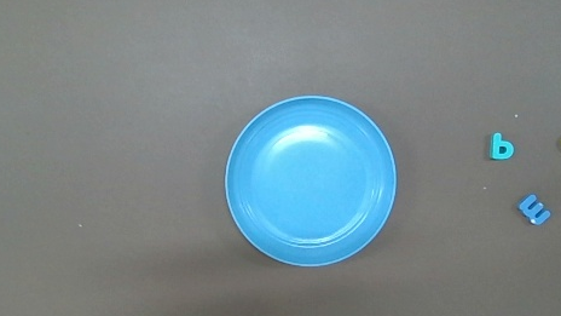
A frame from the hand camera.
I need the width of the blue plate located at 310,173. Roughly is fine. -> 20 cm
